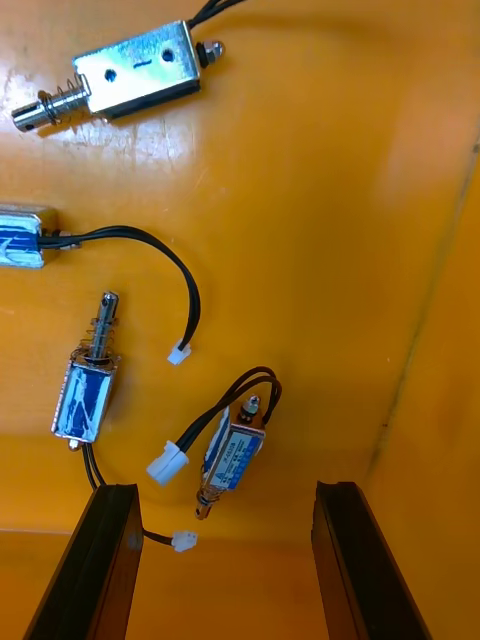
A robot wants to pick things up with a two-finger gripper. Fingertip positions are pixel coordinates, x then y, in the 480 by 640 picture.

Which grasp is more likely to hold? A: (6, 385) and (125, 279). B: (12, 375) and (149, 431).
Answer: B

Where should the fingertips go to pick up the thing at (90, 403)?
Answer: [[41, 346], [150, 375]]

